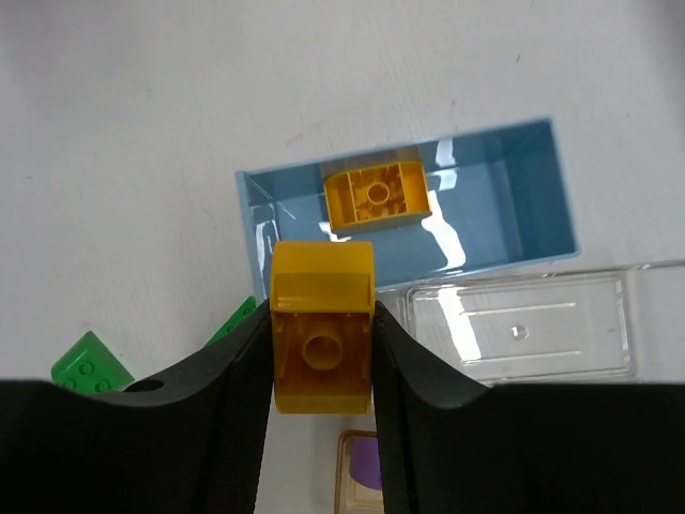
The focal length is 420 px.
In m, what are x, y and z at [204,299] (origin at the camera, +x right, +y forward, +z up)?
(-0.095, 0.289, -0.025)

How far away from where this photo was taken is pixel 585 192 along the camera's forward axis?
0.281 meters

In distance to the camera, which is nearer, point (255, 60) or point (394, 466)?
point (394, 466)

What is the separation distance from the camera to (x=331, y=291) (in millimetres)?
127

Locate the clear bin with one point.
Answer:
[514, 333]

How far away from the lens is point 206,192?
292 millimetres

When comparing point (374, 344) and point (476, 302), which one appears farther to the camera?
point (476, 302)

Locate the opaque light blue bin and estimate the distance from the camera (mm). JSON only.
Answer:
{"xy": [482, 214], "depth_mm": 280}

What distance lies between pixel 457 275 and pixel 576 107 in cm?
14.5

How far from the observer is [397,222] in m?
0.259

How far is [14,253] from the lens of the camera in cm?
29.7

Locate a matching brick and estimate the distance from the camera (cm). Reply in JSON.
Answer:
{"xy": [377, 195], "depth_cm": 24.3}

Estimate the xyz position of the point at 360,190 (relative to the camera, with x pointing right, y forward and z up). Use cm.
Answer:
(1.0, 24.3, 4.2)

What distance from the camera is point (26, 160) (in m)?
0.299

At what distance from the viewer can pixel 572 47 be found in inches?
11.24

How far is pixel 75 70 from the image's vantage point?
0.984 feet

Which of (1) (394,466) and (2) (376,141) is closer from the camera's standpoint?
(1) (394,466)

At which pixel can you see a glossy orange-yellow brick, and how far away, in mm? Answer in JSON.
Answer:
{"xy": [322, 281], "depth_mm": 128}

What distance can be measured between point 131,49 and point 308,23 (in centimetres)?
13.0

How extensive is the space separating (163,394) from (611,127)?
1.059 ft

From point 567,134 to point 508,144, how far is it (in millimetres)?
71
